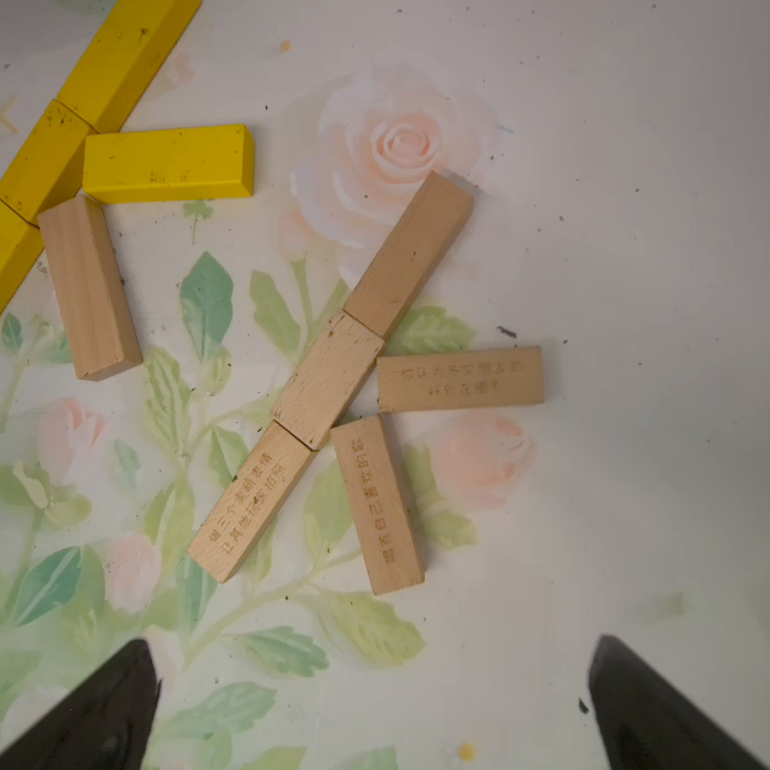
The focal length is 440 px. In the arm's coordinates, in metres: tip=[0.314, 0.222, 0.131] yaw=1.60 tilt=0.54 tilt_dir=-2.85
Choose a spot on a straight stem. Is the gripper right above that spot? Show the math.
Straight stem: at (332, 377)
Where the gripper would land: (410, 531)
Error right in the image ≈ -0.038 m
Error up in the image ≈ 0.067 m
Image right, in the arm's axes = (cos(yaw), sin(yaw)) = (cos(1.60), sin(1.60)) = (-0.029, 1.000)
Image up, in the arm's axes = (-sin(yaw), cos(yaw)) = (-1.000, -0.029)
Move = error right × image right + error up × image up = -0.038 × (-0.029, 1.000) + 0.067 × (-1.000, -0.029) = (-0.066, -0.040) m
New position = tip + move = (0.314, 0.222) + (-0.066, -0.040) = (0.248, 0.182) m
Length of the move = √((-0.066)² + (-0.040)²) = 0.077 m
Lined up (within 0.02 m)? 0.077 ≥ 0.02, so no
